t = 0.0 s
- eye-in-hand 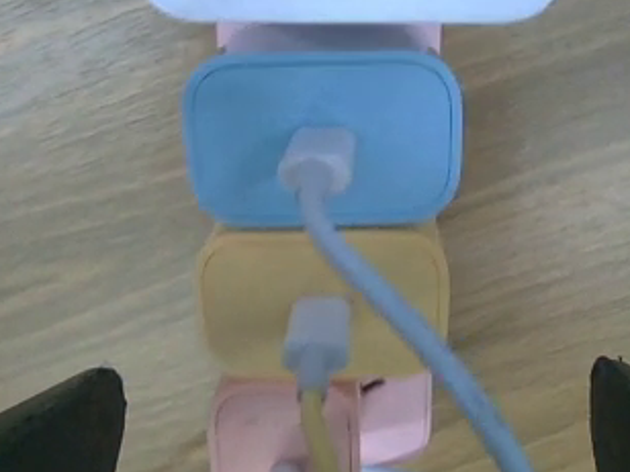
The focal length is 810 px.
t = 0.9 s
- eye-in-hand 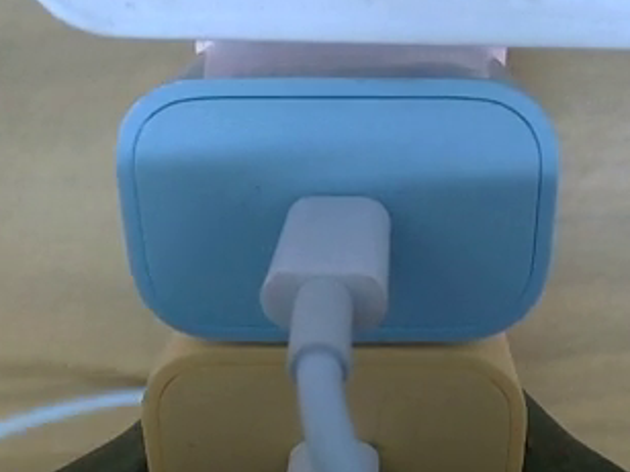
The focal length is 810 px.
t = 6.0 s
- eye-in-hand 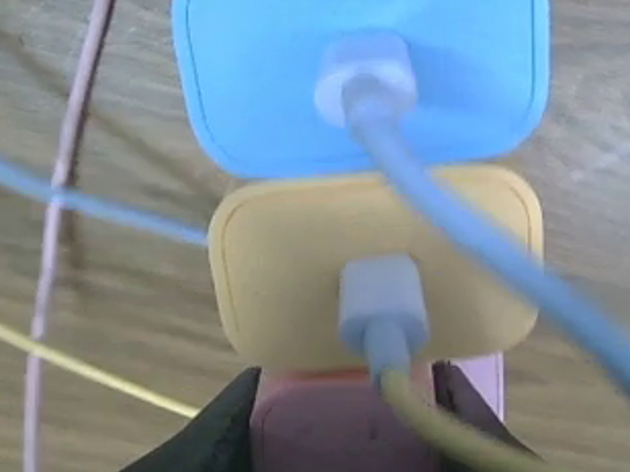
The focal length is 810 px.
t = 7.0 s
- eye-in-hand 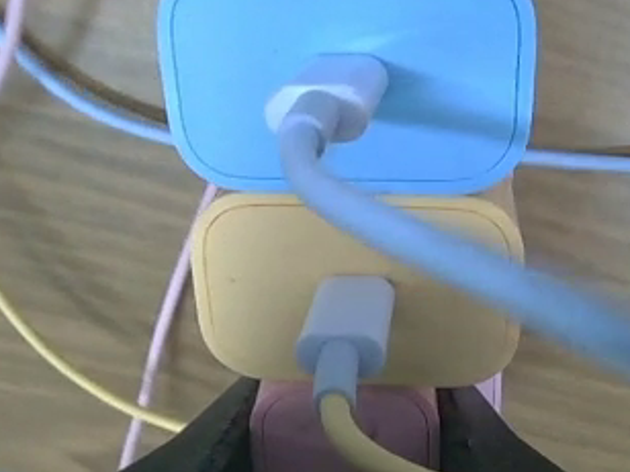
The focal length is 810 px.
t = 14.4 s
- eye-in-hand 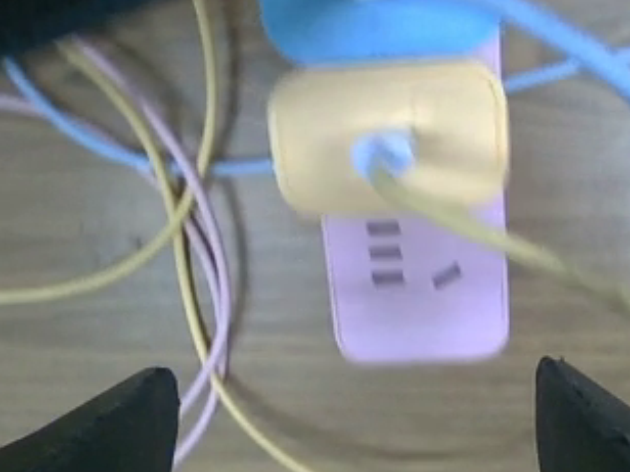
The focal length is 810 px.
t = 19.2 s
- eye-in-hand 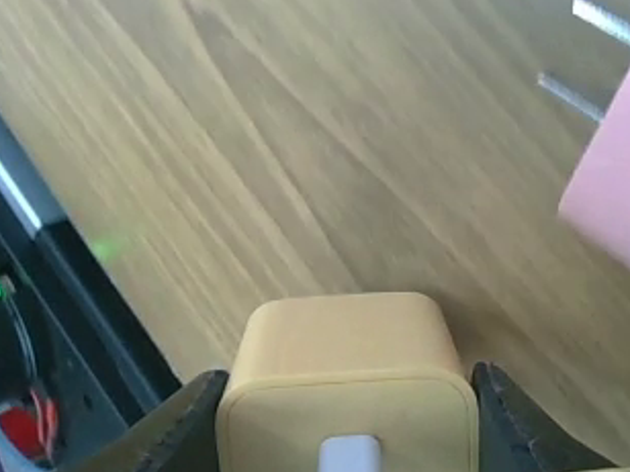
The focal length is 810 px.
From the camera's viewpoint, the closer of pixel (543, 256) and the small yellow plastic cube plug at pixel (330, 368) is the small yellow plastic cube plug at pixel (330, 368).
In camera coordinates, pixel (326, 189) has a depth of 8 inches.
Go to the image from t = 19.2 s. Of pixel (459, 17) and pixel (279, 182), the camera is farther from pixel (279, 182).
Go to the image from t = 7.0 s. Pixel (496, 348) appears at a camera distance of 4 inches.
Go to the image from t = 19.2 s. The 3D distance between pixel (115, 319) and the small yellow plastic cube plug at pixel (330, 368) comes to 6 inches.
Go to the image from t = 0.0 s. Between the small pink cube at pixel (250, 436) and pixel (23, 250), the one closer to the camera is the small pink cube at pixel (250, 436).
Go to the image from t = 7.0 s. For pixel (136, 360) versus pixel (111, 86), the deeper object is pixel (136, 360).
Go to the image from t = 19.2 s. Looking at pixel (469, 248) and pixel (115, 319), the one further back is pixel (115, 319).
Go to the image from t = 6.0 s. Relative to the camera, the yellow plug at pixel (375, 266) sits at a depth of 4 inches.
